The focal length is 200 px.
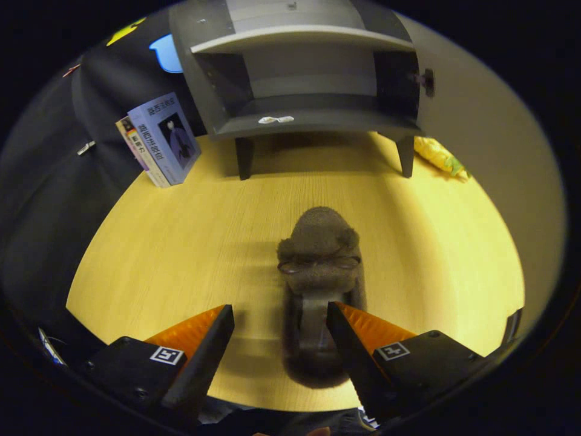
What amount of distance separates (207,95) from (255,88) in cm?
27.8

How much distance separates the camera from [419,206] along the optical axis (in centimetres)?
27.2

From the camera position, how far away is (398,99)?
0.924ft

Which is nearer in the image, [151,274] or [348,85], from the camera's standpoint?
[151,274]

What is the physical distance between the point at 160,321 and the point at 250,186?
29.1 cm

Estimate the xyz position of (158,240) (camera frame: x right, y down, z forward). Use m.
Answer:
(-0.234, 0.044, 0.294)

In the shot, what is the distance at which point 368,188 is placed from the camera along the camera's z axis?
1.010 ft

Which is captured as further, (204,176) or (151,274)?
(204,176)

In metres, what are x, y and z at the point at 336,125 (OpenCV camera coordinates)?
(0.065, -0.147, 0.243)

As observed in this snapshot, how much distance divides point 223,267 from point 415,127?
0.37 m

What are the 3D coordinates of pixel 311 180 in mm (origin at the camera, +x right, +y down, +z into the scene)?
(36, -75, 335)

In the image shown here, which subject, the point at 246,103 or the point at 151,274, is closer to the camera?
the point at 151,274

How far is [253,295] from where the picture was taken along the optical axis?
21.0cm

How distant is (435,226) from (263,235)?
260 mm

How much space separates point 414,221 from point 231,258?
26.8 centimetres

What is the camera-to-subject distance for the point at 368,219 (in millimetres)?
266

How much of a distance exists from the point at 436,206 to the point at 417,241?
0.10 metres

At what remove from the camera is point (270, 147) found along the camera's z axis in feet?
1.43

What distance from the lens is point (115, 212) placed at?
0.40m

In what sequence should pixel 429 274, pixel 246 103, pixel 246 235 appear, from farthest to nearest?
1. pixel 246 103
2. pixel 246 235
3. pixel 429 274

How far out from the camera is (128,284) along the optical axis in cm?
23.7

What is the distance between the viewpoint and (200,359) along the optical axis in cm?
6.8

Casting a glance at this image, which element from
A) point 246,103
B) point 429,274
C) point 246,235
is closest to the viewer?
point 429,274
